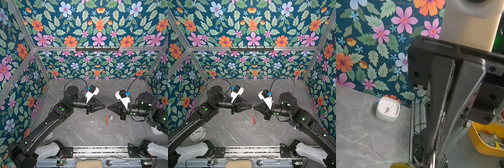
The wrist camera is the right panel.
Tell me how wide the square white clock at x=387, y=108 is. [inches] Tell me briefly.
Edge to edge, the square white clock at x=387, y=108 spans 3.7 inches.
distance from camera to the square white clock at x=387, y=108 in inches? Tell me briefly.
The square white clock at x=387, y=108 sits 25.4 inches from the camera.
